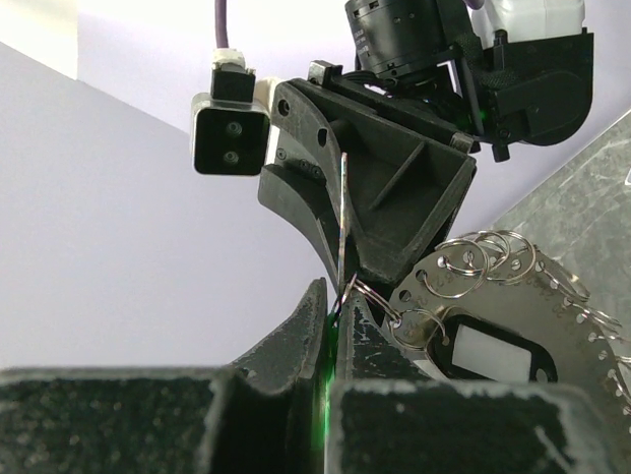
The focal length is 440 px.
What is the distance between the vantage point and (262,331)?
821mm

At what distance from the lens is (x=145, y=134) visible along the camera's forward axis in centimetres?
90.4

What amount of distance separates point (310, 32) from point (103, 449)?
0.767 m

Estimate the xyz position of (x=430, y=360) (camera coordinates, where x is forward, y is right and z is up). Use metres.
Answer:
(0.152, 0.041, -0.044)

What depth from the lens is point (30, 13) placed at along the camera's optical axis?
0.816 metres

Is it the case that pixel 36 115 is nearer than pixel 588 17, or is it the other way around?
pixel 588 17

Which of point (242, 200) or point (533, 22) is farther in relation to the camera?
point (242, 200)

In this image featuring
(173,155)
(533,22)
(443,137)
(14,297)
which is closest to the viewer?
(443,137)

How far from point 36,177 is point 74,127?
4.74 inches

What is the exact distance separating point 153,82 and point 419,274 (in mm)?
883

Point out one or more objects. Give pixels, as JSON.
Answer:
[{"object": "keyring", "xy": [485, 269]}]

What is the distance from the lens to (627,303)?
17.86 inches

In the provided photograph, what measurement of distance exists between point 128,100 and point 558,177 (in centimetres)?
85.5

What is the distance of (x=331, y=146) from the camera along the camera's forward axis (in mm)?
188

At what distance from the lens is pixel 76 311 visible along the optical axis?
0.752 meters

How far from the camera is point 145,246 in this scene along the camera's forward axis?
822 millimetres

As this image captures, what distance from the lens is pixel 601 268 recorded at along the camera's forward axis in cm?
51.3

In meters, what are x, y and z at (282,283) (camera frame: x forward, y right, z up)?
(0.871, -0.061, -0.091)
